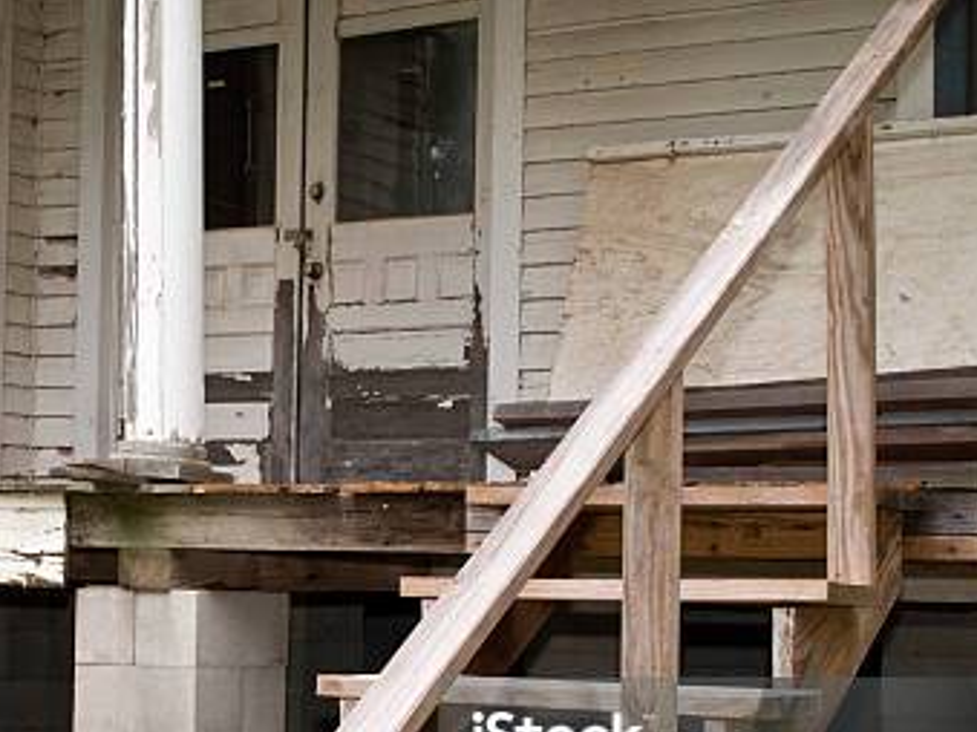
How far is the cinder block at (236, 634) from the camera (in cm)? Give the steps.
Endpoints: (196, 629), (289, 629)
Physical size: about 27.8 cm
Apparent size = 289 - 196 = 93 px
Focal length: about 2150 px
Depth = focal length * physical size / apparent size = 2150 * 27.8 / 93 = 642.7 cm
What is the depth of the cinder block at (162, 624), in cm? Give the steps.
Endpoints: (166, 593), (165, 667)
Physical size: about 21.9 cm
Apparent size = sqrt((166 - 165)^2 + (667 - 593)^2) = 74 px
Depth = focal length * physical size / apparent size = 2150 * 21.9 / 74 = 636.3 cm
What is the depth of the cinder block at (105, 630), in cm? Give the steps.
Endpoints: (105, 586), (105, 664)
Physical size: about 23.4 cm
Apparent size = 664 - 586 = 78 px
Depth = focal length * physical size / apparent size = 2150 * 23.4 / 78 = 645.0 cm
